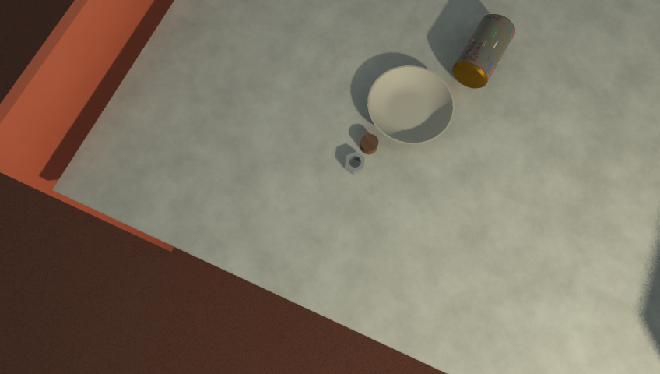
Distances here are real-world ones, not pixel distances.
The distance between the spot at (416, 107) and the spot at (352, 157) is 6.1 inches.
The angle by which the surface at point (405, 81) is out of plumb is 57°.
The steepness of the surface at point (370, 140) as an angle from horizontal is 0°.
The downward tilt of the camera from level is 73°.
